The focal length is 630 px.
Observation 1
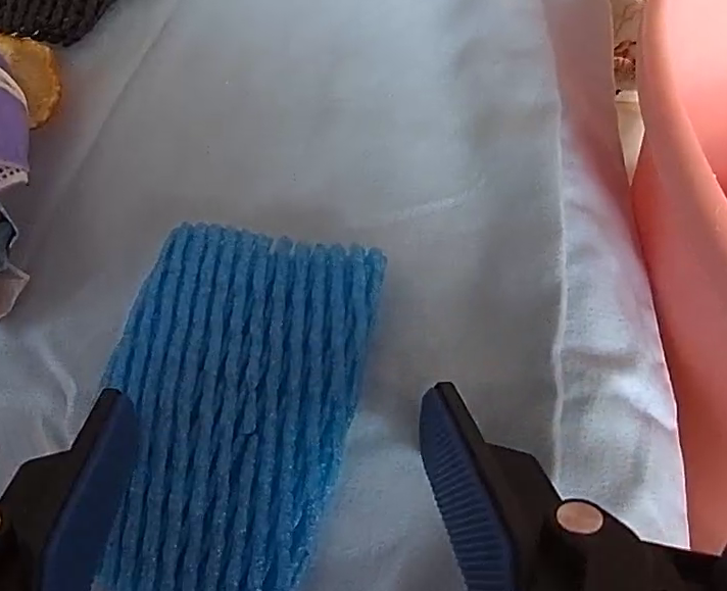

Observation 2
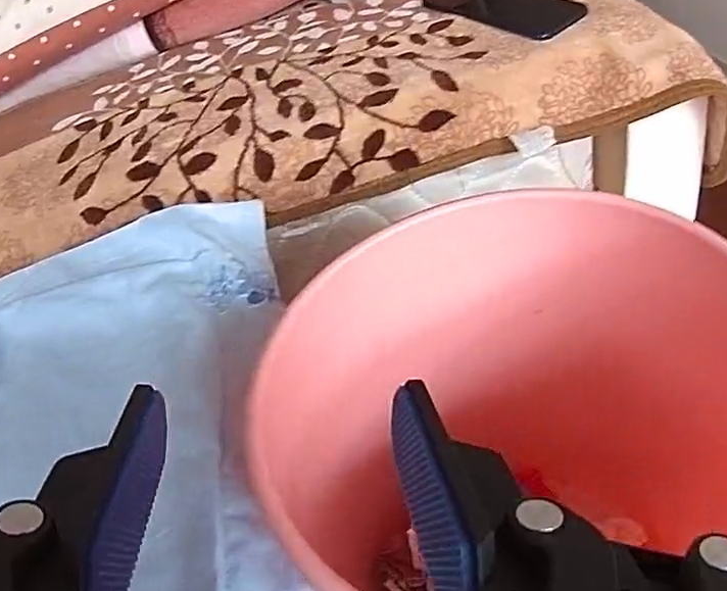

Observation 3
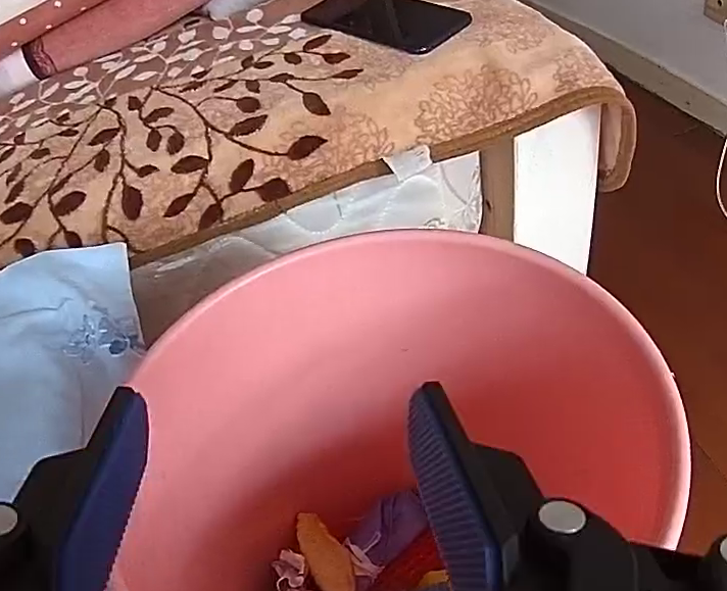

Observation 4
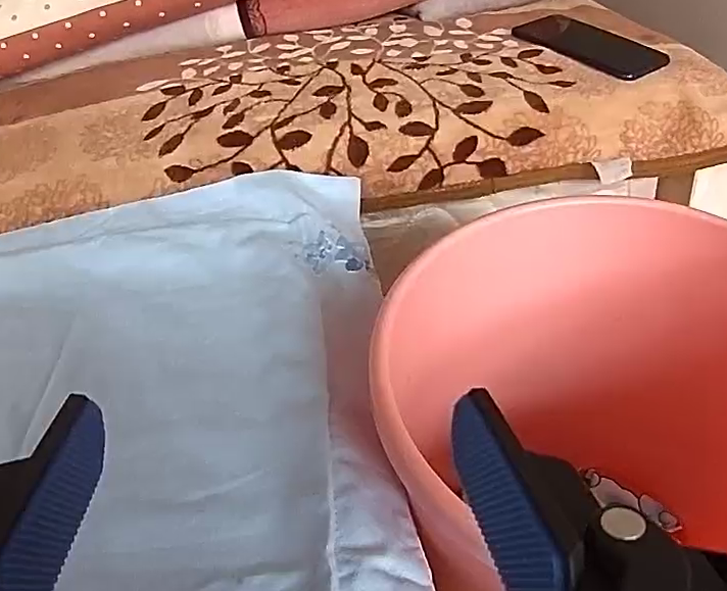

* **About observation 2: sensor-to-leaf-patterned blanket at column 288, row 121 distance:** 45.1 centimetres
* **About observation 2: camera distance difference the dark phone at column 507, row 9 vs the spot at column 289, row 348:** 24.7 centimetres
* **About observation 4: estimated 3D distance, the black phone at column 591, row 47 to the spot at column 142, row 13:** 44.3 centimetres
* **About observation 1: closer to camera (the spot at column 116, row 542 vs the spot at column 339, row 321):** The spot at column 116, row 542
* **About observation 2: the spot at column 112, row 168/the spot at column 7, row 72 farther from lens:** The spot at column 7, row 72
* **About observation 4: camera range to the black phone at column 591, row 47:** 52.6 centimetres
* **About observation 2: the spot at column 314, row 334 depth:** 27.9 centimetres
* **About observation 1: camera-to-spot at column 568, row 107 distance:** 16.1 centimetres
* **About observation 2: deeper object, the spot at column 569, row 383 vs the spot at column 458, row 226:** The spot at column 569, row 383
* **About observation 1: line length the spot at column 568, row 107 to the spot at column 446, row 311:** 6.8 centimetres
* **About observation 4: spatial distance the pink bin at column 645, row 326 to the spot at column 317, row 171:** 24.6 centimetres
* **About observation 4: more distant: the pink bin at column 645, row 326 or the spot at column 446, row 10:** The spot at column 446, row 10
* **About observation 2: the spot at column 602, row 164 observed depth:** 52.5 centimetres
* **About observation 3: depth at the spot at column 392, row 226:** 50.7 centimetres
